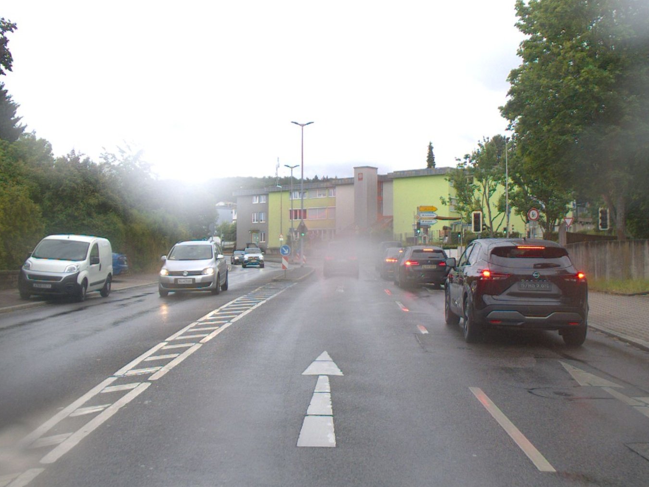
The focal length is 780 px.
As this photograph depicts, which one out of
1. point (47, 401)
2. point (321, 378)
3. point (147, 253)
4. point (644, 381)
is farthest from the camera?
point (147, 253)

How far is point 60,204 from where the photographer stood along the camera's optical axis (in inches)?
1328

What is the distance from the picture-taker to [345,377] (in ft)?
27.7

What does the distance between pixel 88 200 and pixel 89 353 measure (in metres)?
25.9

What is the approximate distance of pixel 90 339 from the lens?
12253mm

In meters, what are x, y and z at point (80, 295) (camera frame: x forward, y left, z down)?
(20.78, 6.54, 1.32)

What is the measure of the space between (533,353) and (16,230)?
19.4 meters

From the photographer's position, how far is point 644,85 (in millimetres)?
31939

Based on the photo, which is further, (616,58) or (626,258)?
(616,58)

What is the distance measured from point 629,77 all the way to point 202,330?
74.8 feet

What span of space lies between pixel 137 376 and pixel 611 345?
7042 millimetres

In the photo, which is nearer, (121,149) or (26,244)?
(26,244)

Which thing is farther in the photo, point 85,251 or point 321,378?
point 85,251

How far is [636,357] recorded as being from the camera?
10.7 meters

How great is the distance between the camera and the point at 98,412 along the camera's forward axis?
22.0ft

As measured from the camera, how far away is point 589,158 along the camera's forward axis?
30.5 metres

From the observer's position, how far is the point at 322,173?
32.2 metres

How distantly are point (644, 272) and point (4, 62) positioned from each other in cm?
1812

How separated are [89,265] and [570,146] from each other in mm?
21737

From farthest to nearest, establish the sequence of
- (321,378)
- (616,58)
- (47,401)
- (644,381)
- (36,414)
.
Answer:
(616,58)
(644,381)
(321,378)
(47,401)
(36,414)

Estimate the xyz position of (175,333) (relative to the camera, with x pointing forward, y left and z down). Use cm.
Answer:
(1245, 238, 137)

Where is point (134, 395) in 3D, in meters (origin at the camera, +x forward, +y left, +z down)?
(7.39, 1.80, 1.37)

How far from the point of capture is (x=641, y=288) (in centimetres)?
2100
